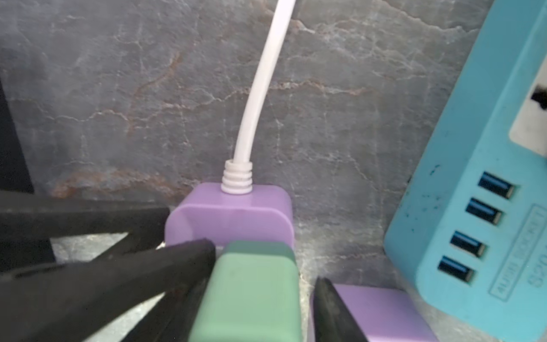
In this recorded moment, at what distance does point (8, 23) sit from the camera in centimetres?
12.7

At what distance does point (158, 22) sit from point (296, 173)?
0.303 ft

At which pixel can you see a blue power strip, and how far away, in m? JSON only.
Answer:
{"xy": [490, 195], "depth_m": 0.106}

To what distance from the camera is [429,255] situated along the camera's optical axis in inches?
4.34

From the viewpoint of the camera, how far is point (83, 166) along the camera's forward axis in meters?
0.14

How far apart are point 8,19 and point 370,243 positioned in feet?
0.66

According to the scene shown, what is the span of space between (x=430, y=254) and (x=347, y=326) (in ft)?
0.17

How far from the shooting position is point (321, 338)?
0.09 metres

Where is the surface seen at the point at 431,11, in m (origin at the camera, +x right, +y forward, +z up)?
(0.070, 0.123, 0.066)

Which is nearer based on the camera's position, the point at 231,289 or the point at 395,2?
the point at 231,289

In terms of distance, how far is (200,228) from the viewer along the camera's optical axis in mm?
110

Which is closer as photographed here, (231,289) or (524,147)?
(231,289)

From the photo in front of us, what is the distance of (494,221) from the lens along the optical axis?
0.11 m

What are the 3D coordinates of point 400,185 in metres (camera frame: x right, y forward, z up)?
(0.058, 0.137, -0.005)

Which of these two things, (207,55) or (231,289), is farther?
(207,55)

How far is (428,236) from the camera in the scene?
11.2cm

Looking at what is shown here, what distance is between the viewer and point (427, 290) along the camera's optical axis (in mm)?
113

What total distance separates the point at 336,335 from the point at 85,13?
6.17 inches
